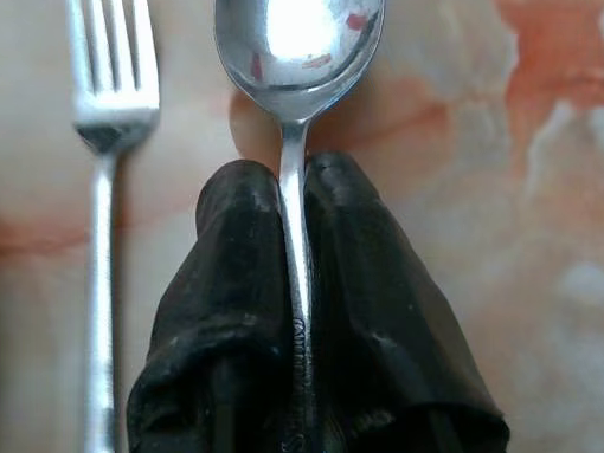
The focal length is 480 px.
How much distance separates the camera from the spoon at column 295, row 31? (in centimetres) about 11.0 centimeters
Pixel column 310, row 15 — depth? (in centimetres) about 11.1 centimeters
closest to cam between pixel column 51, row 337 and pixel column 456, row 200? pixel column 51, row 337
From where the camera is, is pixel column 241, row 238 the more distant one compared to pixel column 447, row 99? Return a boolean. false
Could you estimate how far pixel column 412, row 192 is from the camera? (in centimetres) about 12.1 centimeters
